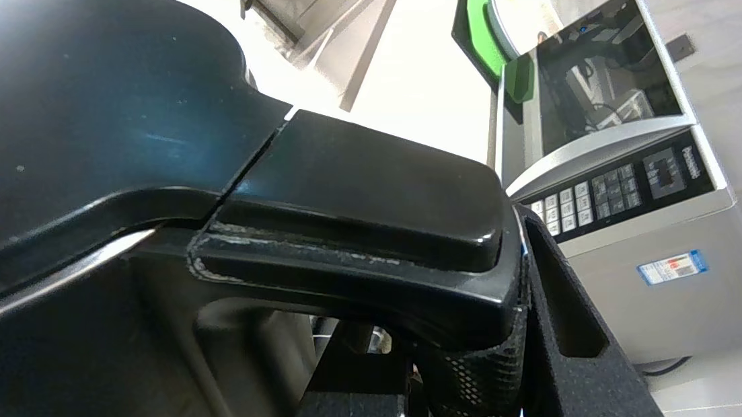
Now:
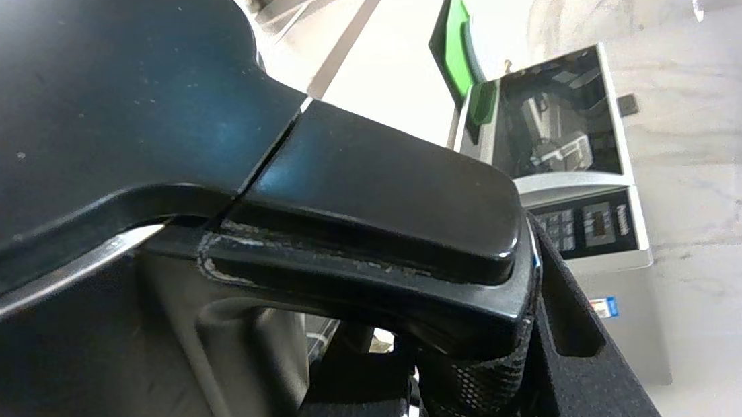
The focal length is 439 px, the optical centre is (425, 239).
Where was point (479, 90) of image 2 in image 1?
[514, 67]
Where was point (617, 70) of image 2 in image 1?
[662, 13]
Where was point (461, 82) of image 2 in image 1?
[493, 62]
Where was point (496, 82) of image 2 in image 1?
[531, 55]
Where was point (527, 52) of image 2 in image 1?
[561, 19]
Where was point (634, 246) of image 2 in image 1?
[709, 187]
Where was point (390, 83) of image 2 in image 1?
[419, 78]
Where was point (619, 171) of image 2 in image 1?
[679, 112]
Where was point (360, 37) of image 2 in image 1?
[381, 40]
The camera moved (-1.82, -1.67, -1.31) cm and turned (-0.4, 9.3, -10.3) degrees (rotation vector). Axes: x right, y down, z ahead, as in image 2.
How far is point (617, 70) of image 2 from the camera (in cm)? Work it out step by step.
Match in image 1: (662, 13)
Lens distortion: small
Without the rotation = (662, 13) rotated by (0.4, -9.3, 10.3) degrees = (611, 63)
Shift in y = 63 - 70 = -7 px, too small to triangulate
Depth ≈ 135.0 cm
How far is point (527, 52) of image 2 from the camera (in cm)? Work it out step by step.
Match in image 1: (561, 19)
Lens distortion: small
Without the rotation = (561, 19) rotated by (0.4, -9.3, 10.3) degrees = (522, 45)
Shift in y = 45 - 52 = -7 px, too small to triangulate
Depth ≈ 158.8 cm
